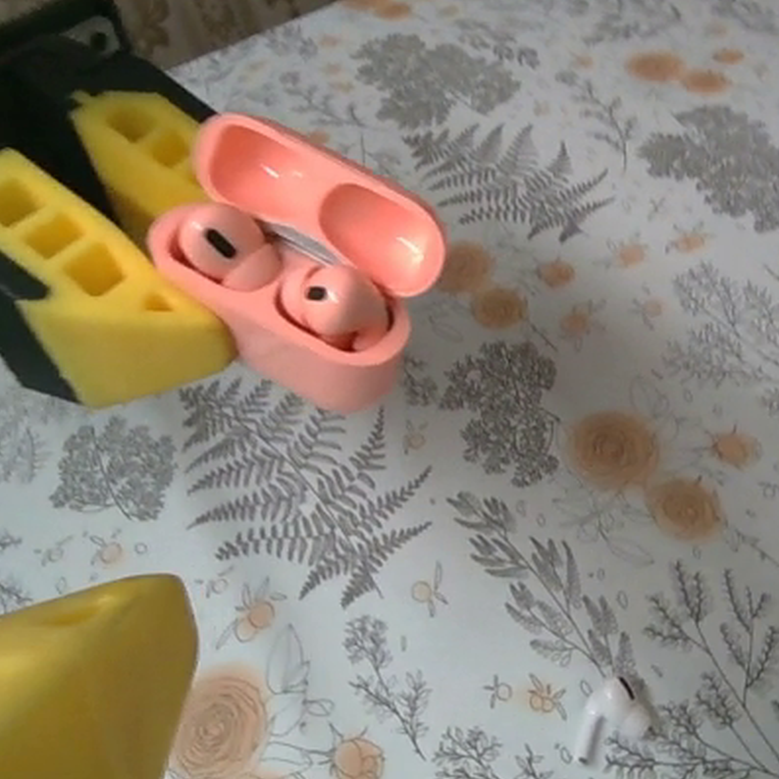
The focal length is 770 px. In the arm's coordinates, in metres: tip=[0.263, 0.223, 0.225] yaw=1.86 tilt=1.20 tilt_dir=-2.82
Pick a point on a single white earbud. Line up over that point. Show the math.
Single white earbud: pixel (613, 713)
Spot straight below the gripper: below the picture
Offset right in the picture ≈ 0.019 m
Offset up in the picture ≈ 0.044 m
Picture right, in the arm's axes = (cos(yaw), sin(yaw)) = (cos(1.86), sin(1.86)) = (-0.285, 0.958)
Picture up, in the arm's axes = (-sin(yaw), cos(yaw)) = (-0.958, -0.285)
Move = offset right × picture right + offset up × picture up = 0.019 × (-0.285, 0.958) + 0.044 × (-0.958, -0.285) = (-0.048, 0.006) m
New position = tip + move = (0.263, 0.223) + (-0.048, 0.006) = (0.215, 0.229) m
Length of the move = √((-0.048)² + 0.006²) = 0.048 m
Lined up to begin with (within 0.02 m)? 0.048 ≥ 0.02, so no
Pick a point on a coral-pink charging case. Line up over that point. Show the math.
Coral-pink charging case: pixel (291, 267)
Spot straight below the gripper: below the picture
Offset right in the picture ≈ -0.046 m
Offset up in the picture ≈ 0.083 m
Picture right, in the arm's axes = (cos(yaw), sin(yaw)) = (cos(1.86), sin(1.86)) = (-0.285, 0.958)
Picture up, in the arm's axes = (-sin(yaw), cos(yaw)) = (-0.958, -0.285)
Move = offset right × picture right + offset up × picture up = -0.046 × (-0.285, 0.958) + 0.083 × (-0.958, -0.285) = (-0.066, -0.068) m
New position = tip + move = (0.263, 0.223) + (-0.066, -0.068) = (0.197, 0.155) m
Length of the move = √((-0.066)² + (-0.068)²) = 0.095 m
Lined up to begin with (within 0.02 m)? 0.095 ≥ 0.02, so no
